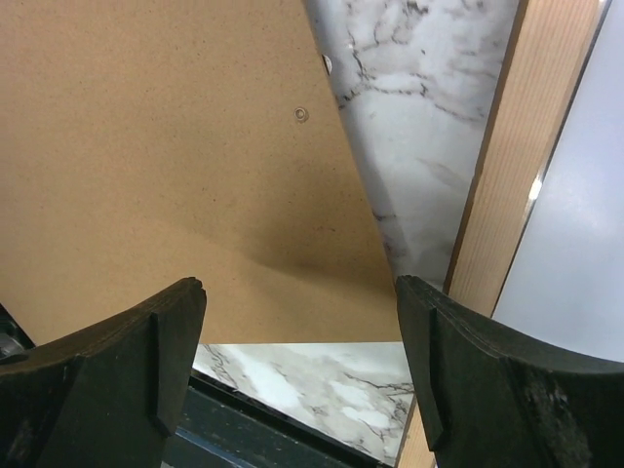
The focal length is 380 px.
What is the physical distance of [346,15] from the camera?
122mm

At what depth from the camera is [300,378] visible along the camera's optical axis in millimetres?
219

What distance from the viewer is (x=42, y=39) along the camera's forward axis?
162mm

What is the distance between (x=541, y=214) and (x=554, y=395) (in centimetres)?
9.5

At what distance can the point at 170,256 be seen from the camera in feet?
0.668

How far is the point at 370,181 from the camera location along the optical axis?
14.7 centimetres

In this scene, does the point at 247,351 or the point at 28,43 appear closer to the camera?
the point at 28,43

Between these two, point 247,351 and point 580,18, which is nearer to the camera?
point 580,18

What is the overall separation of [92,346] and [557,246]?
14.5 centimetres

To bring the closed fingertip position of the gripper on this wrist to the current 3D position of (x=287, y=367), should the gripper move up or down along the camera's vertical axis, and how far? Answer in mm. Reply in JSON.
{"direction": "down", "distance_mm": 55}

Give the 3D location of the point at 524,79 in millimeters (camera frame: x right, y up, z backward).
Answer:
(62, 46, -112)

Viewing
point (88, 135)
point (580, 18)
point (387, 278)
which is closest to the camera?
point (580, 18)

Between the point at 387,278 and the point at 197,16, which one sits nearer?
the point at 197,16

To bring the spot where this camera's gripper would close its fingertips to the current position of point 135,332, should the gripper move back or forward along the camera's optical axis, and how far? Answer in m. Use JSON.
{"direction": "back", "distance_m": 0.057}

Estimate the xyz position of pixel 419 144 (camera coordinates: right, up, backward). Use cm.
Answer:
(3.7, 3.2, -13.4)

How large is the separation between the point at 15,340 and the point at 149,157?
0.254 m

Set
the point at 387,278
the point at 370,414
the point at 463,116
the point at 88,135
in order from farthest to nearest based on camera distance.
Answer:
the point at 370,414 → the point at 88,135 → the point at 387,278 → the point at 463,116

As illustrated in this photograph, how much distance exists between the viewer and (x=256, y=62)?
5.37 inches

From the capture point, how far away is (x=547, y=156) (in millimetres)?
121

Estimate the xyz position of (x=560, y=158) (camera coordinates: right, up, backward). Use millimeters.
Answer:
(78, 25, -120)

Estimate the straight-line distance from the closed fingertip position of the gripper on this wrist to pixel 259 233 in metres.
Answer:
0.038

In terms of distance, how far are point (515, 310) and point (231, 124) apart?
0.446ft

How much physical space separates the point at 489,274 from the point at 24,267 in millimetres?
286

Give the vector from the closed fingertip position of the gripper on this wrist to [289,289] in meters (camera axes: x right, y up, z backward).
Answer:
(-0.006, -0.006, -0.034)

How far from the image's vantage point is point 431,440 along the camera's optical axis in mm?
107

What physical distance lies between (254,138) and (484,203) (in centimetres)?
8.9

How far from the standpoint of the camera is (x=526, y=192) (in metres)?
0.128
